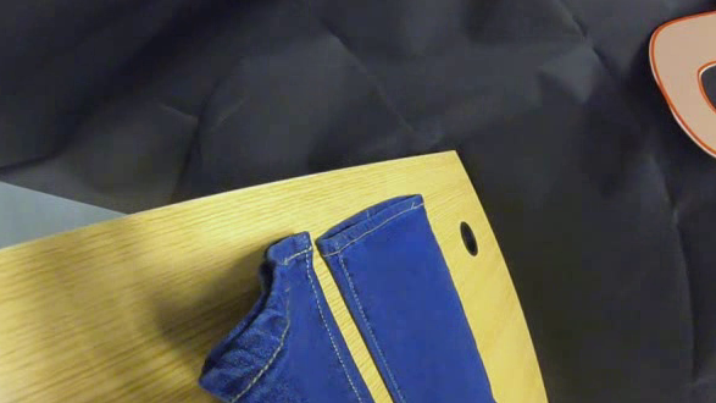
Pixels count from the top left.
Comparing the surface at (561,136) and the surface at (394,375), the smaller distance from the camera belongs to the surface at (394,375).
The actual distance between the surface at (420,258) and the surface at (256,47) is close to 51 cm.
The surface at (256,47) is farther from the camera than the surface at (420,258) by 23 cm.
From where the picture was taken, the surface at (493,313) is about 56 cm away.
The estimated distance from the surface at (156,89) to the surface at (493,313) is 76 cm.
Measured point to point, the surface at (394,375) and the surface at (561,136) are 55 cm apart.
